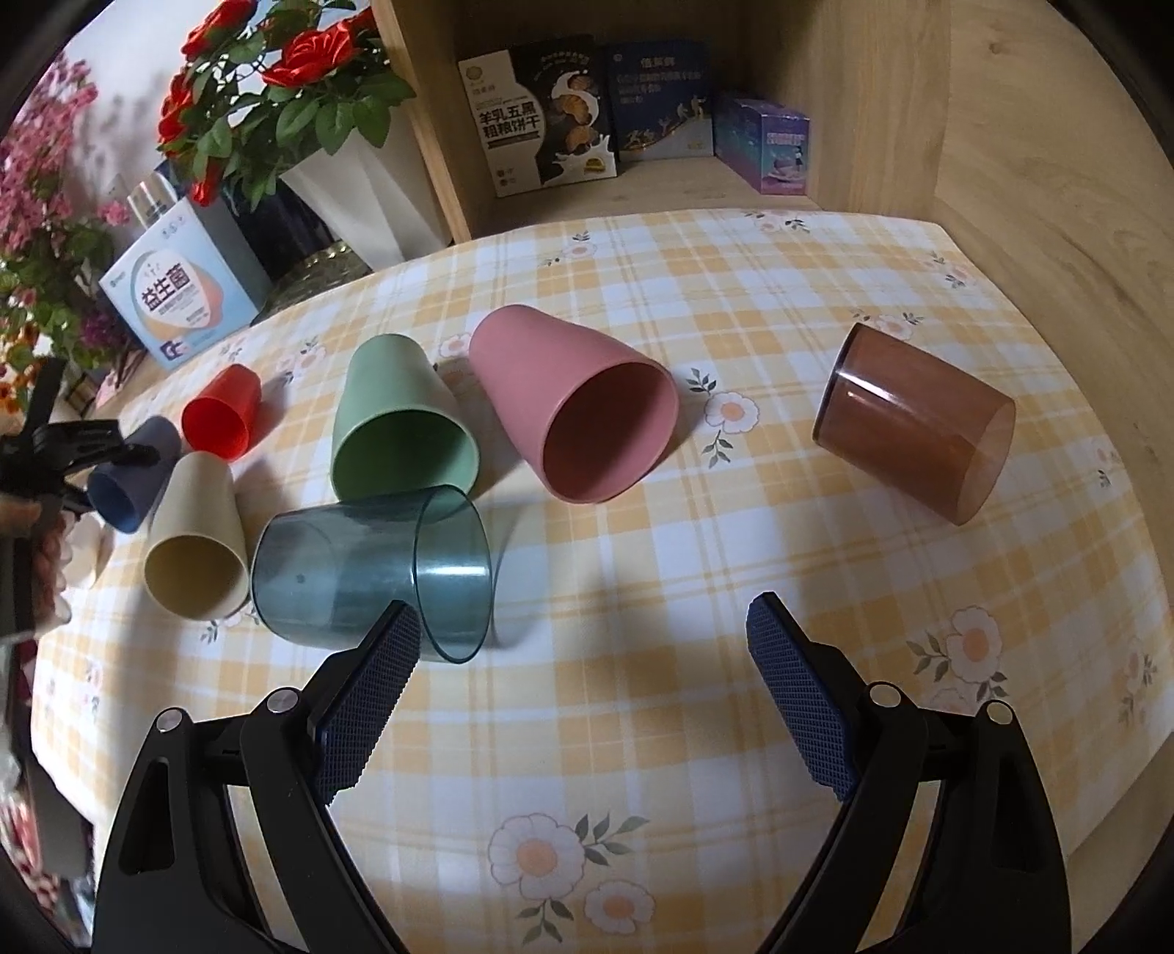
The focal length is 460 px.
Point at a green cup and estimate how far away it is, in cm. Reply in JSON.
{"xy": [401, 435], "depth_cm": 23.9}
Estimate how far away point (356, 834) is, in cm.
14.0
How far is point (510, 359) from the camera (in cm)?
19.6
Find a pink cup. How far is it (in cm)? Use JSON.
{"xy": [588, 409], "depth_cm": 23.3}
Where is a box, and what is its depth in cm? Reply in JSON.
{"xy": [536, 97], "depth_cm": 41.2}
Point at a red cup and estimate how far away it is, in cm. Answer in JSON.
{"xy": [218, 419], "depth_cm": 28.9}
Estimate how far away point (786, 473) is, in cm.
20.6
